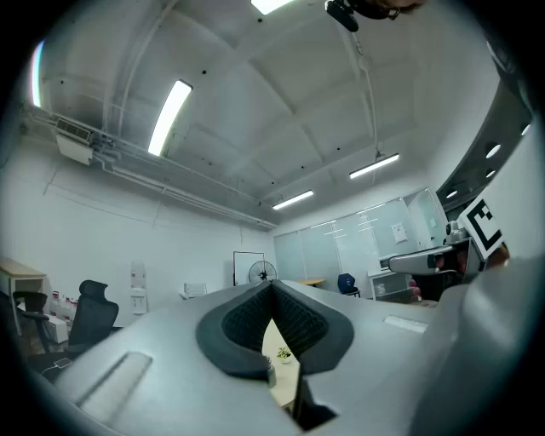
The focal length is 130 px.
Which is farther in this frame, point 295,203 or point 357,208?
point 295,203

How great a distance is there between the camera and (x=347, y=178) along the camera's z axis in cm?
361.8

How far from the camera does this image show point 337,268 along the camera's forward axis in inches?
126.06

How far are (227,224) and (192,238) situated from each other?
111.9cm

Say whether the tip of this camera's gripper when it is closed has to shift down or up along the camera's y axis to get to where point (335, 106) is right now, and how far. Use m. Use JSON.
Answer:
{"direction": "up", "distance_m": 2.139}

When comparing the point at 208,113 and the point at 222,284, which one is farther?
the point at 222,284

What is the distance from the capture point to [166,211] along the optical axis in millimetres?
2354

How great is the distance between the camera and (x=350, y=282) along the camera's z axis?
8.328 feet

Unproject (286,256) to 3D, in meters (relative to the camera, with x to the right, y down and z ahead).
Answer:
(0.495, 1.358, 4.302)

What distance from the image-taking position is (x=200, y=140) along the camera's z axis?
2240 millimetres

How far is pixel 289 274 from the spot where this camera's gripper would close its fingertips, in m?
4.413

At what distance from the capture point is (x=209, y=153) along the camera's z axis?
8.533 ft

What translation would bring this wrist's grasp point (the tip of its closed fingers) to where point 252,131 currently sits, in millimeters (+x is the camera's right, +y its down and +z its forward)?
(-407, -1798, 2196)

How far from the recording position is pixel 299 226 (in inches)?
168.76

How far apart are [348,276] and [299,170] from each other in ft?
10.048

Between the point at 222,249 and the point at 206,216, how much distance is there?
3.133 ft

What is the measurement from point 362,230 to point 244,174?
360.5 centimetres

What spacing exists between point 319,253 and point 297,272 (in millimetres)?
969

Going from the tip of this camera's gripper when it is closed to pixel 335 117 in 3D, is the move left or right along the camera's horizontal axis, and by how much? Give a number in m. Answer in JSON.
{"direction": "right", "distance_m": 1.291}

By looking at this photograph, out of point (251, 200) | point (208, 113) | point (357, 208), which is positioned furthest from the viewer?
point (251, 200)

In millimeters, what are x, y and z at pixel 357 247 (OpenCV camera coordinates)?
(2289, 808, 3048)

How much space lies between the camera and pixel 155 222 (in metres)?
2.097

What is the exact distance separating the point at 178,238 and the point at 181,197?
88.8cm

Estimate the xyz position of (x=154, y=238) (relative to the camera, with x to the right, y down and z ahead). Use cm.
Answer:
(-232.1, 42.4, 199.6)

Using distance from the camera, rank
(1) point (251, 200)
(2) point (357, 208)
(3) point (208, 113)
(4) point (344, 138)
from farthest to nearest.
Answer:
(1) point (251, 200), (2) point (357, 208), (4) point (344, 138), (3) point (208, 113)

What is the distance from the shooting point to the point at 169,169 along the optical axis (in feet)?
7.885
